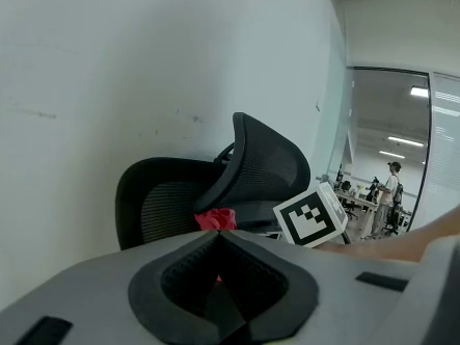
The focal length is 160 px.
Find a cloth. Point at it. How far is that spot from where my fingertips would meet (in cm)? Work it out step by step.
Where the fingertips would meet: at (226, 225), depth ≈ 11.0 cm
Cloth: at (217, 218), depth ≈ 24.5 cm
Ahead = object depth - fingertip depth = 24.5 - 11.0 = 13.5 cm
Right of the fingertips ≈ -0.6 cm
Down from the fingertips ≈ 5.4 cm
Straight-line distance = sqrt(ahead^2 + right^2 + down^2) = sqrt(13.5^2 + (-0.6)^2 + 5.4^2) = 14.6 cm
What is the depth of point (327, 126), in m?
1.006
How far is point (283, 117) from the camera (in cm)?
58.4
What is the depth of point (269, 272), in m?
0.061
